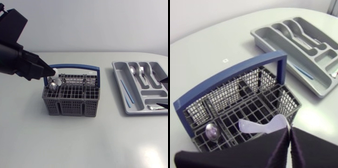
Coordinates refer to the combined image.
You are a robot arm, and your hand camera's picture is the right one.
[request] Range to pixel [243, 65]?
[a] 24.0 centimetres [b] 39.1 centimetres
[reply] a
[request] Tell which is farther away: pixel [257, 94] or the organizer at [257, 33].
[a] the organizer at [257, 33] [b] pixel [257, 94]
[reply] a
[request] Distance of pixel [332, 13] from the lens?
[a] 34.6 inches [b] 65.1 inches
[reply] a
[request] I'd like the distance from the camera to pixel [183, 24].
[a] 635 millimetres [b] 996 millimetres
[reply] a
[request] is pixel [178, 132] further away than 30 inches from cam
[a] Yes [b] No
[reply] b
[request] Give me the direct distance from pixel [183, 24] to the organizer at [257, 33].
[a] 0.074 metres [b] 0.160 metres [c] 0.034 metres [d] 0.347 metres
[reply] d
